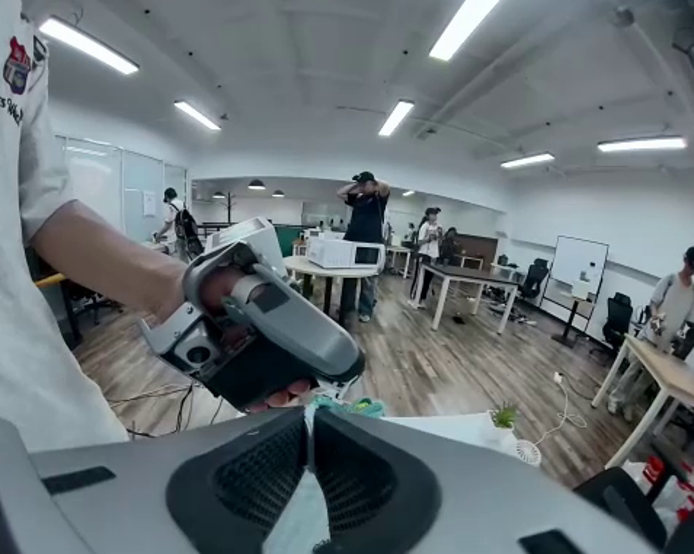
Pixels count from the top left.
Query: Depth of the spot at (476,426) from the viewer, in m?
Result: 0.40 m
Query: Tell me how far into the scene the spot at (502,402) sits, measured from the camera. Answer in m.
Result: 1.56 m
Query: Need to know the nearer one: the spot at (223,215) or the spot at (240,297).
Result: The spot at (240,297)
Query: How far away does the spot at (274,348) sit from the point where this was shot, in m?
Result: 0.14 m
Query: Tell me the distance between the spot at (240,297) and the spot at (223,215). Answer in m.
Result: 6.74 m
